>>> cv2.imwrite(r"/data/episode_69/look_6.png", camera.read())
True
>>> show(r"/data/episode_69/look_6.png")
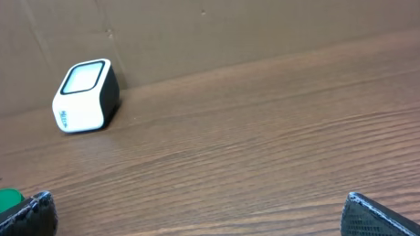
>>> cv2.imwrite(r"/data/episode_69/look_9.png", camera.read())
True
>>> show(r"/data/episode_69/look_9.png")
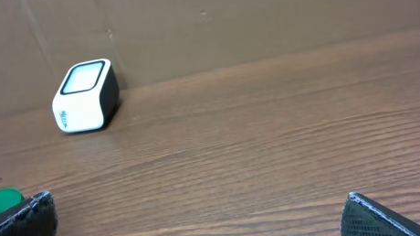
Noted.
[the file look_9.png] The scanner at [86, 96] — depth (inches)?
19.3
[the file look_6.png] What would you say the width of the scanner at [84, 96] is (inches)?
4.7
